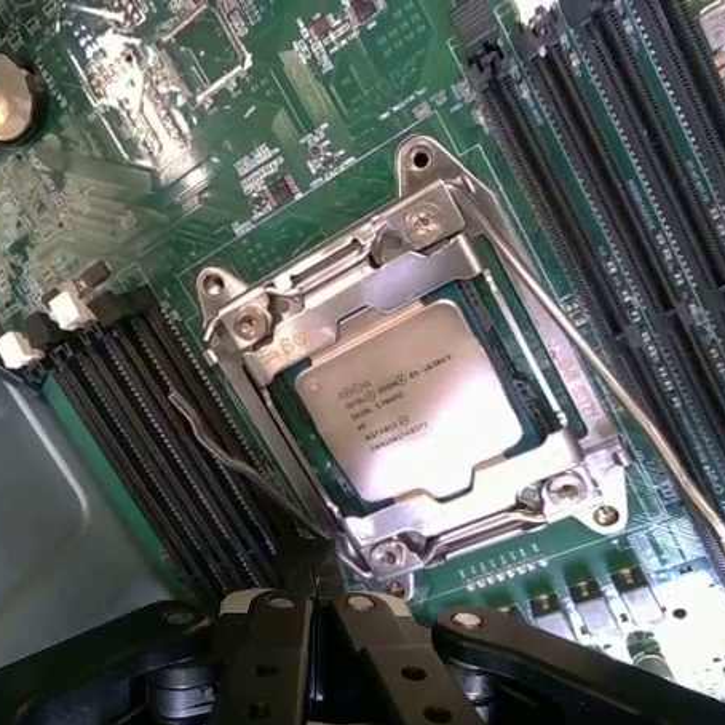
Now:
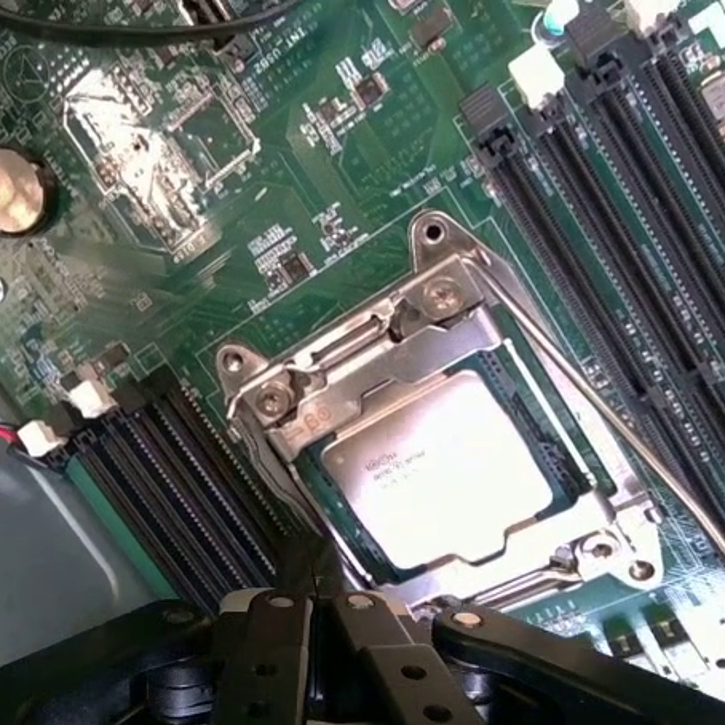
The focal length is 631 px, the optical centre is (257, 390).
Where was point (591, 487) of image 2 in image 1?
[561, 426]
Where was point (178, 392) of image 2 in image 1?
[157, 313]
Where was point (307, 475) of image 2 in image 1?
[280, 401]
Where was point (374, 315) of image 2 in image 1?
[355, 239]
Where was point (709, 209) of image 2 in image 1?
[699, 145]
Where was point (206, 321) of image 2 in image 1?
[189, 242]
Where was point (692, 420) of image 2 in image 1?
[666, 364]
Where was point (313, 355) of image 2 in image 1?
[293, 278]
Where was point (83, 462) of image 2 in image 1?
[59, 379]
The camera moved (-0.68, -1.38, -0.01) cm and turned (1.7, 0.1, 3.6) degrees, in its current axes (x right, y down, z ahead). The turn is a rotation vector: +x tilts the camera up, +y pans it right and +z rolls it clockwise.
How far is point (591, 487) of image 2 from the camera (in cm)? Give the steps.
Match in image 1: (561, 426)
Lens distortion: small
Without the rotation = (561, 426) rotated by (-1.7, -0.1, -3.6) degrees = (562, 426)
Shift in y = 426 - 487 = -61 px
Pixels from centre = 426 - 390 = 36 px
Depth = (focal length × move down - pixels from centre × move ahead) / shift = (631 × (-1.38) - 36 × (-0.01)) / (-61) = (-870.78 - (-0.36)) / (-61) = -870.42 / (-61) = 14.3 cm
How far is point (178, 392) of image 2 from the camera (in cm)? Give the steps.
Match in image 1: (157, 313)
Lens distortion: small
Without the rotation = (157, 313) rotated by (-1.7, -0.1, -3.6) degrees = (152, 338)
Shift in y = 338 - 392 = -54 px
Pixels from centre = 338 - 390 = -52 px
Depth = (focal length × move down - pixels from centre × move ahead) / shift = (631 × (-1.38) - (-52) × (-0.01)) / (-54) = (-870.78 - 0.52) / (-54) = -871.3 / (-54) = 16.1 cm
